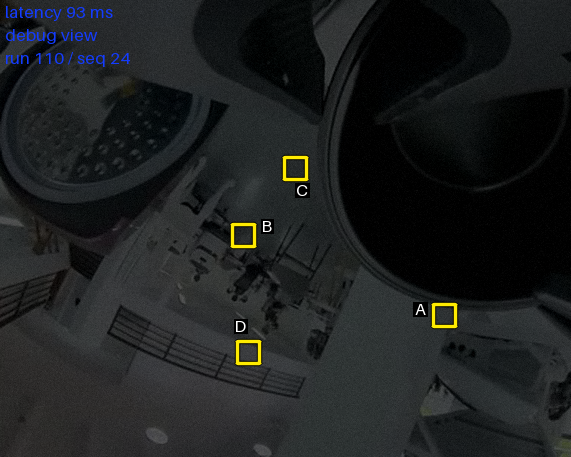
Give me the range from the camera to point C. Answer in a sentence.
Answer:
It's 1.82 m away.
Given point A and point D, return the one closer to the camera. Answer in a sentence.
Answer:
Point A is in front.
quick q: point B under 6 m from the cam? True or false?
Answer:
true
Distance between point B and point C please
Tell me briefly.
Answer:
Roughly 2.76 m in a straight line.
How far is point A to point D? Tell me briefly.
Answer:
Approximately 6.07 m.
